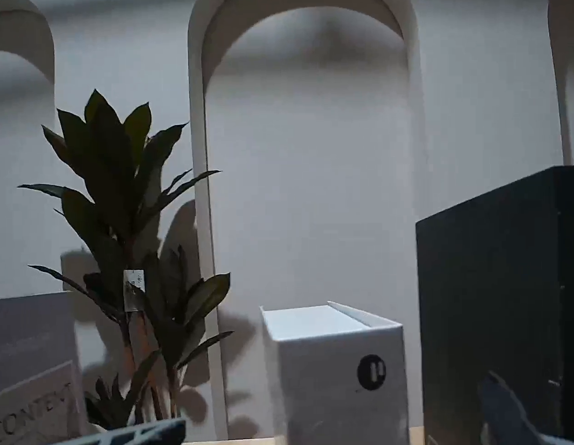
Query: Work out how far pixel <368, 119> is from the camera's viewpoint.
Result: 68.5 inches, roughly.
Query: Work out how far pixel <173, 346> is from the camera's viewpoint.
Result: 55.0 inches, roughly.
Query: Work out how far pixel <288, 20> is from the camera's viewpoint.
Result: 71.2 inches, roughly.
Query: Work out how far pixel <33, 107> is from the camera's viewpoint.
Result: 71.5 inches, roughly.
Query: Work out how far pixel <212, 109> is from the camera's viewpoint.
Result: 70.4 inches, roughly.
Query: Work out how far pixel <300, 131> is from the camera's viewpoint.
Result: 69.1 inches, roughly.
